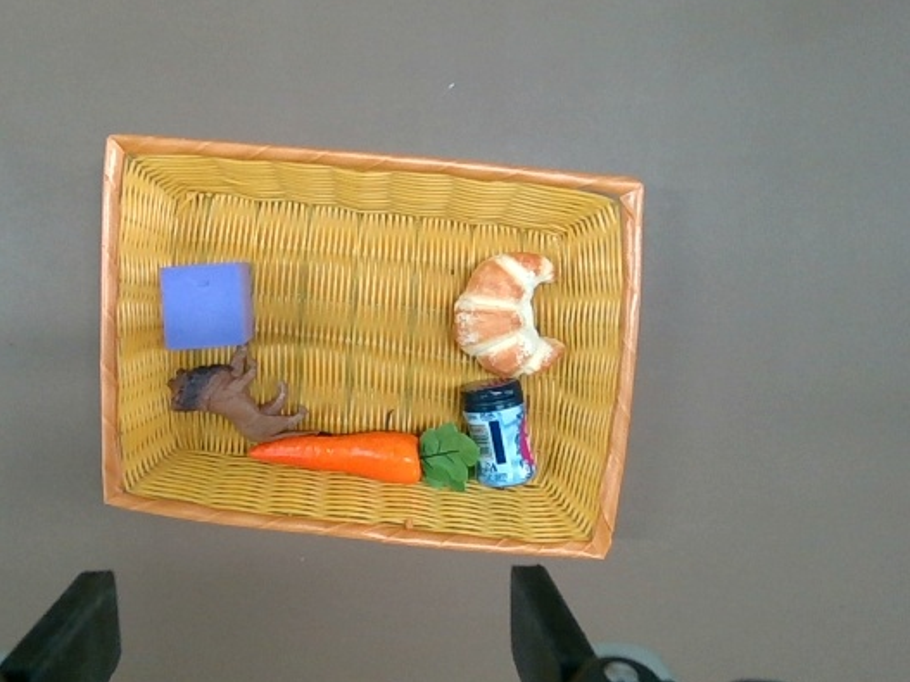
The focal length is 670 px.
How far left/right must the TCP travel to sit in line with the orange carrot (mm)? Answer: 31 mm right
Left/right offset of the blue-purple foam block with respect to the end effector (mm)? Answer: 101 mm left
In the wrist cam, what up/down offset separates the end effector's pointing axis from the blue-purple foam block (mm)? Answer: 48 mm up
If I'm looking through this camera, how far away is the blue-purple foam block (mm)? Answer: 497 mm
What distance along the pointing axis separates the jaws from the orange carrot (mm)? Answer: 366 mm
